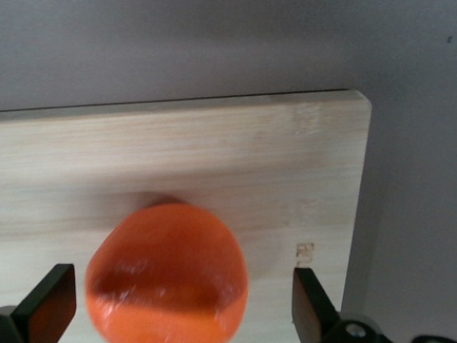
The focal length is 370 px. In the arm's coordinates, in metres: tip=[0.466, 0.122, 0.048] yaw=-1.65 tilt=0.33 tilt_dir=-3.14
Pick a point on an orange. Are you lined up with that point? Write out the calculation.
Orange: pixel (168, 284)
Where the gripper would land: (184, 287)
Offset right in the picture ≈ -0.005 m
Offset up in the picture ≈ 0.015 m
Picture right, in the arm's axes = (cos(yaw), sin(yaw)) = (cos(-1.65), sin(-1.65)) = (-0.079, -0.997)
Picture up, in the arm's axes = (-sin(yaw), cos(yaw)) = (0.997, -0.079)
Move = offset right * picture right + offset up * picture up = -0.005 * (-0.079, -0.997) + 0.015 * (0.997, -0.079) = (0.015, 0.004) m
New position = tip + move = (0.466, 0.122) + (0.015, 0.004) = (0.481, 0.126) m
Distance to move = sqrt(0.015^2 + 0.004^2) = 0.016 m
Lined up (within 0.02 m)? 0.016 < 0.02, so yes
